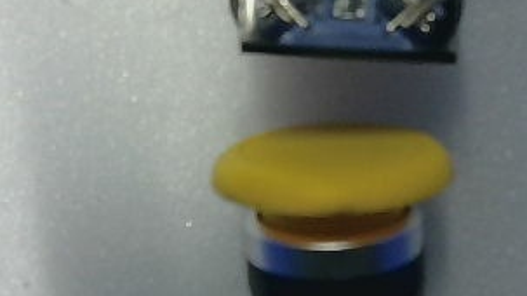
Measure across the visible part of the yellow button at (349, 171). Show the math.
Real span ≈ 4.2 cm
Endpoints: (214, 171), (451, 171)
Span in pixels = 451 - 214 = 237 px
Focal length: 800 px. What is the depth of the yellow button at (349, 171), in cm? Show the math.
Distance from the camera = focal length * real span / span in pixels = 800 * 4.2 / 237 = 14.2 cm
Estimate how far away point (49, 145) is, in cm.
17.5
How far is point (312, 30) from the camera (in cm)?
14.4
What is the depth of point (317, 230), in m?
0.137
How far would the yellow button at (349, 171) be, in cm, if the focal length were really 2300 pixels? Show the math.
Distance from the camera = focal length * real span / span in pixels = 2300 * 4.2 / 237 = 40.8 cm
